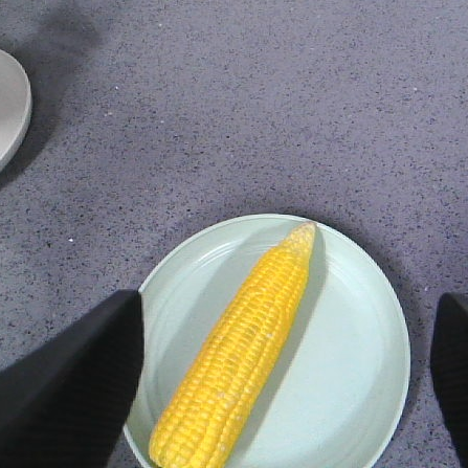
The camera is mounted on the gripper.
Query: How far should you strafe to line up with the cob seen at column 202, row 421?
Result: left 2.0 inches
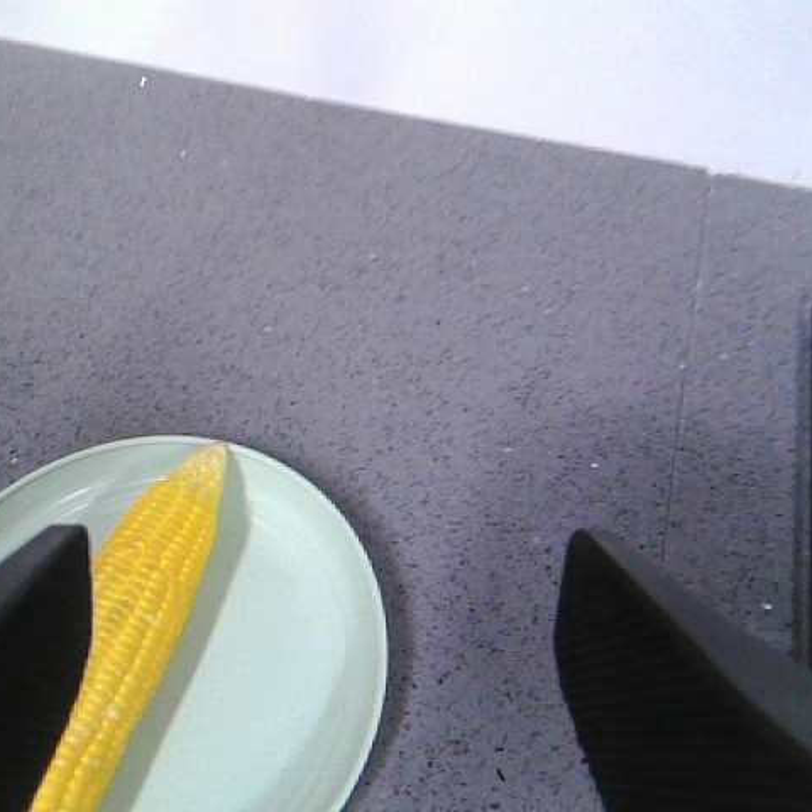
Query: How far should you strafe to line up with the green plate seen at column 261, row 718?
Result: left 1.0 inches
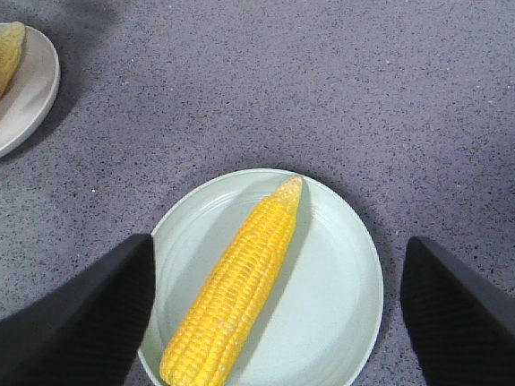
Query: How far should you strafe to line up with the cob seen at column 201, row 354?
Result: left 2.1 inches
